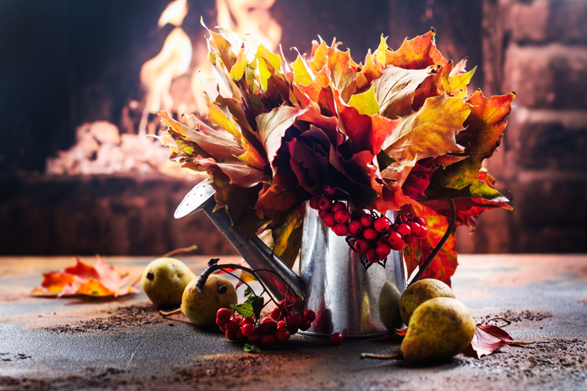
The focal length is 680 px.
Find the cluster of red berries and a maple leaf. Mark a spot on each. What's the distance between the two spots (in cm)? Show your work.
Cluster of red berries: pixel (369, 227), depth ~ 49.9 cm
Maple leaf: pixel (477, 145), depth ~ 54.0 cm
Offset across the image ~ 11.1 cm
Depth offset = 54.0 - 49.9 = 4.1 cm
Distance = sqrt(offset across the image**2 + depth offset**2) = sqrt(11.1**2 + 4.1**2) = 11.8 cm
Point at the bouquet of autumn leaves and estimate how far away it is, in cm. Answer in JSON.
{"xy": [343, 138], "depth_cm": 48.3}
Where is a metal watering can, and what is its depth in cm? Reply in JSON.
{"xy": [317, 270], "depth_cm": 53.9}
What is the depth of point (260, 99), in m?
0.51
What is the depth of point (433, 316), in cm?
46.2
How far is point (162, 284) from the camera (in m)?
0.65
